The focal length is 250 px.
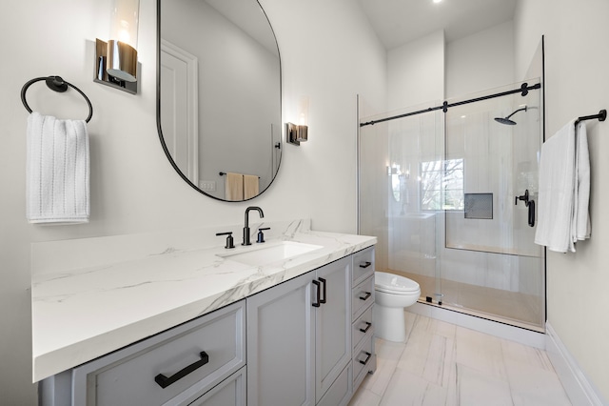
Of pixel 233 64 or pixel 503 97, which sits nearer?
pixel 233 64

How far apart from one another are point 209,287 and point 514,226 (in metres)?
2.70

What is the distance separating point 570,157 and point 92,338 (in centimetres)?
199

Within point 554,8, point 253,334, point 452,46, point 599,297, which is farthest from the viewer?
point 452,46

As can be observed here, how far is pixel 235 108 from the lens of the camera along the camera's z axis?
141 cm

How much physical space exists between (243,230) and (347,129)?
1697 mm

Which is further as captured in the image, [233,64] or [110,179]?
[233,64]

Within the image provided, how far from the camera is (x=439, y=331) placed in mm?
2168

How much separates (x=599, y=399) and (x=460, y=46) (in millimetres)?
3866

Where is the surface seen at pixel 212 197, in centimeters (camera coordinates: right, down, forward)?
(-47, -3, 127)

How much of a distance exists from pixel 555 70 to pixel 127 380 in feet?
8.80

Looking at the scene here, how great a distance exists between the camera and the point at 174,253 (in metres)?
1.08

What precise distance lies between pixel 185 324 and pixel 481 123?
297 centimetres

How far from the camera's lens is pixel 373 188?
2.79 meters

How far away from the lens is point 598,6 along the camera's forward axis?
111 centimetres

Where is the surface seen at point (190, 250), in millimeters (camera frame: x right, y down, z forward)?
(-530, 220, 1152)

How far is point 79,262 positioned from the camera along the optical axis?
2.79ft

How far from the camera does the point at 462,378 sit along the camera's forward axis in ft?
5.14

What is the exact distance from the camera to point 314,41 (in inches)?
81.4

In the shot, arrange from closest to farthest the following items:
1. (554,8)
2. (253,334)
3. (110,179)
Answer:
(253,334), (110,179), (554,8)

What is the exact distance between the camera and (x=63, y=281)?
0.74 metres

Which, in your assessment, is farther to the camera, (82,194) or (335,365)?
(335,365)

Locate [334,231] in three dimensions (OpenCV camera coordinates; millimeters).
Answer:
(275, 257, 2266)
